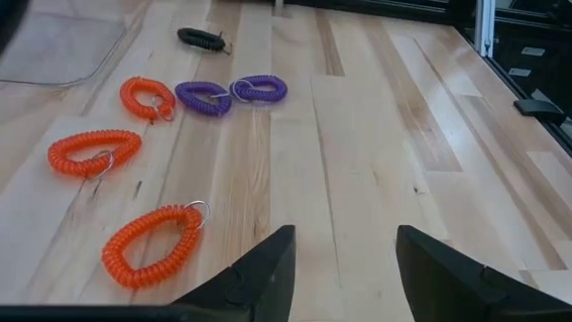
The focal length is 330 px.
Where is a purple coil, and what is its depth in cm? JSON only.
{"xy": [188, 89], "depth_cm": 31.9}
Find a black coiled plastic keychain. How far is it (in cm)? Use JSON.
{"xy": [194, 36], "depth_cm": 39.1}
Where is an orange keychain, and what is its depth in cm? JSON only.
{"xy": [138, 85], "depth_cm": 31.0}
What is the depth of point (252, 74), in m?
0.372
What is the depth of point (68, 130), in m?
0.268
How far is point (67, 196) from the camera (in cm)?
22.5
